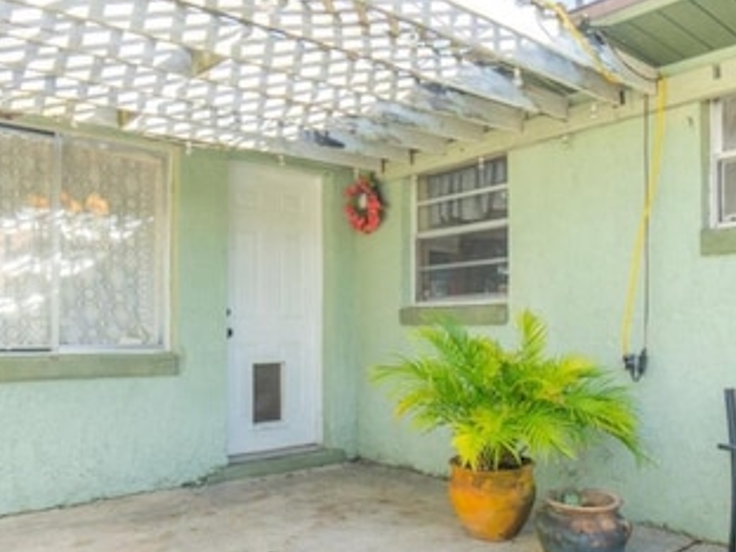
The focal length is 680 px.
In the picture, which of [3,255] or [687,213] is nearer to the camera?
[687,213]

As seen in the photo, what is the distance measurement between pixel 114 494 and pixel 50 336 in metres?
1.08

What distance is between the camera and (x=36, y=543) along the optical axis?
351 centimetres

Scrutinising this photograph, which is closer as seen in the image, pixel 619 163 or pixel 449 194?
pixel 619 163

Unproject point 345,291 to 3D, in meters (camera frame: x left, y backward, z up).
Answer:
(0.16, -5.52, -0.14)

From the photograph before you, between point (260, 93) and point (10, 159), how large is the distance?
172 centimetres

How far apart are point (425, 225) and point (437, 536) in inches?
96.3

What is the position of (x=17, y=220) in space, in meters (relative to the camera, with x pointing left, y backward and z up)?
(2.06, -4.26, 0.31)

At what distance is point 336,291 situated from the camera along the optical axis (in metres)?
5.46

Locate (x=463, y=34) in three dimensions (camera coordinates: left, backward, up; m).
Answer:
(-0.39, -2.75, 0.94)

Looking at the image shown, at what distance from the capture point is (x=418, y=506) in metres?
4.09

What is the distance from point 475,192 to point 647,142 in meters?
1.36

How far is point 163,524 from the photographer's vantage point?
379 cm

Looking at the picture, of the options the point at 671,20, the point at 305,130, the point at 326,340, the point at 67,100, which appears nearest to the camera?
the point at 671,20

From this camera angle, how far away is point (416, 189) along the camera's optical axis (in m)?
5.22

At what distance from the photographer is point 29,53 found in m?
3.20

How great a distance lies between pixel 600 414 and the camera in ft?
10.4

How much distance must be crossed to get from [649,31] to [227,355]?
132 inches

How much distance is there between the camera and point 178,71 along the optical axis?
3282 millimetres

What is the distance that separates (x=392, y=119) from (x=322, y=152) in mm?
879

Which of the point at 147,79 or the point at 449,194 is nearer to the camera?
the point at 147,79

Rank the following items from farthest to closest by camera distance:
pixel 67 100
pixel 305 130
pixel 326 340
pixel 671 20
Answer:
pixel 326 340
pixel 305 130
pixel 67 100
pixel 671 20

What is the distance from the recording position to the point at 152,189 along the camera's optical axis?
473cm
